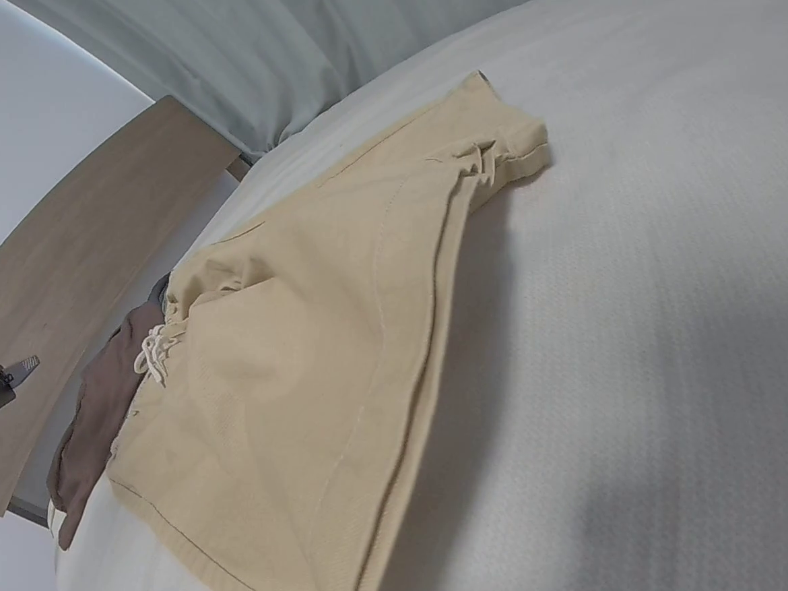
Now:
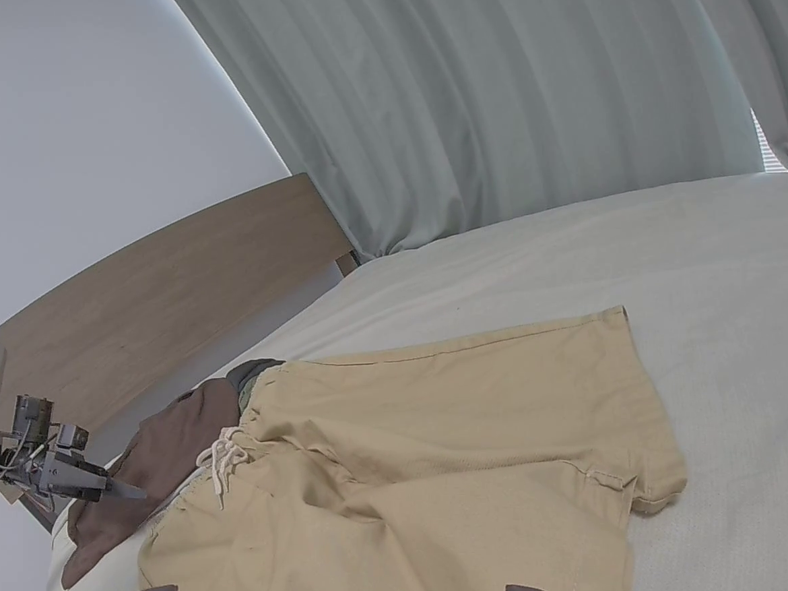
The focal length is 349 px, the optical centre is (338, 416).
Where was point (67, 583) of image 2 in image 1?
[65, 545]
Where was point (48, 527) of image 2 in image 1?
[44, 521]
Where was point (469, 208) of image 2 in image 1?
[344, 72]
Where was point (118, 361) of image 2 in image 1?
[47, 339]
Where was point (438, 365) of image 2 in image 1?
[324, 186]
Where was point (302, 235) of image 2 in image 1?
[184, 155]
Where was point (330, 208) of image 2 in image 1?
[205, 120]
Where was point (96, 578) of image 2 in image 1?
[86, 522]
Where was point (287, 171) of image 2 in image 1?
[150, 100]
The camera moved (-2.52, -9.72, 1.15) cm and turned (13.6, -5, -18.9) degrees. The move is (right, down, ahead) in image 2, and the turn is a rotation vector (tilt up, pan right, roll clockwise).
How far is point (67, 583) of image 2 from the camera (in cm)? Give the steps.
Match in image 1: (65, 545)
Lens distortion: too large to triangulate
Estimated depth ≈ 40.6 cm
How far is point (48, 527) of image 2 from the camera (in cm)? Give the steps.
Match in image 1: (44, 521)
Lens distortion: too large to triangulate
Estimated depth ≈ 76.8 cm
